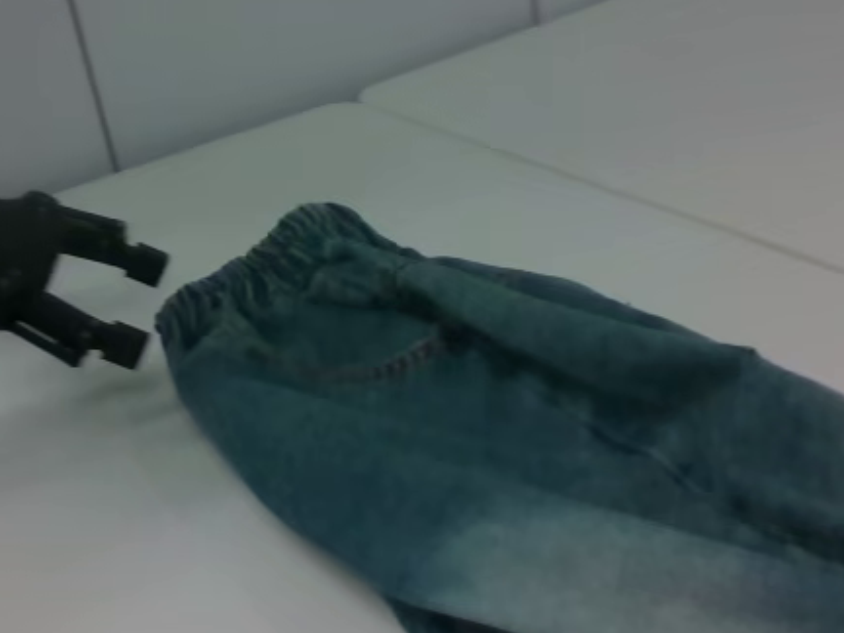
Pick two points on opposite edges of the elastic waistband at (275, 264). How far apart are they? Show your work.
Real size ~ 12.0 cm
Edge pixels: (158, 312), (368, 226)
Size in the image = sqrt((368 - 158)**2 + (312 - 226)**2) = 227 px
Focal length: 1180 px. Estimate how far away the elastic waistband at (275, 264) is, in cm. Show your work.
Depth = focal length * real size / size in the image = 1180 * 12.0 / 227 = 62.4 cm
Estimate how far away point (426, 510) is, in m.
0.421
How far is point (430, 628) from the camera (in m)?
0.378
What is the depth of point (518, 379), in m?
0.483
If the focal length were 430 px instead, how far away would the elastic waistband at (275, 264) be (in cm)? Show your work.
Depth = focal length * real size / size in the image = 430 * 12.0 / 227 = 22.7 cm
